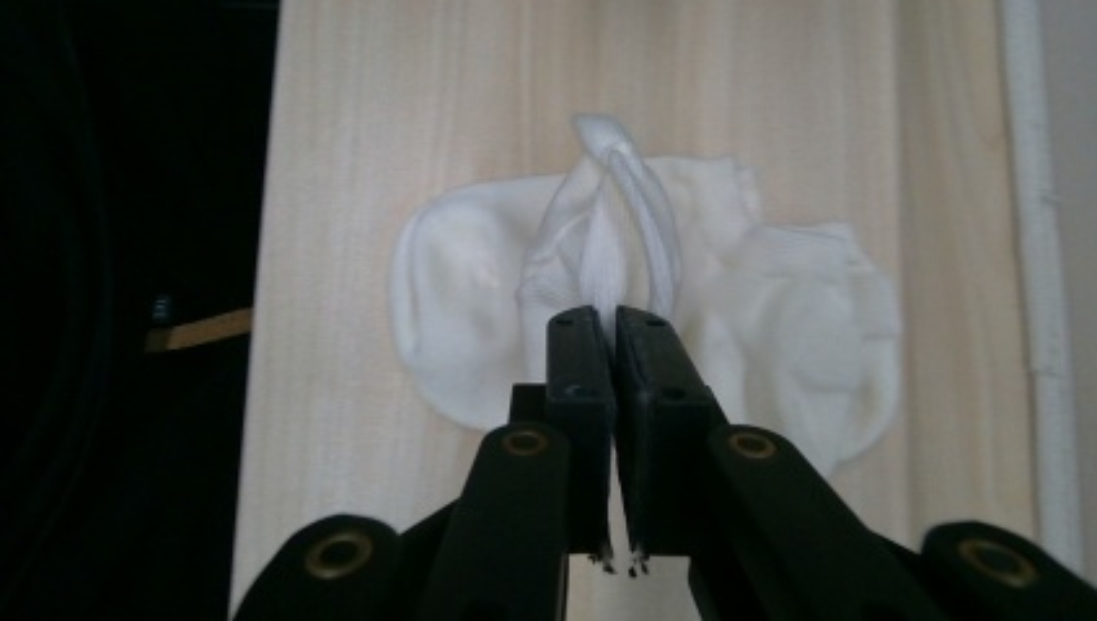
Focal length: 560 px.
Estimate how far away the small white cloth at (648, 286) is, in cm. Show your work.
True size ≈ 16.0 cm
Opposite edges: (396, 254), (899, 318)
Apparent size = √((899 - 396)² + (318 - 254)²) = 507 px
Depth = focal length × true size / apparent size = 560 × 16.0 / 507 = 17.7 cm
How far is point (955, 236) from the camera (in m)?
0.180
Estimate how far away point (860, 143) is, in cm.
18.4
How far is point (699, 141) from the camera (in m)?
0.184
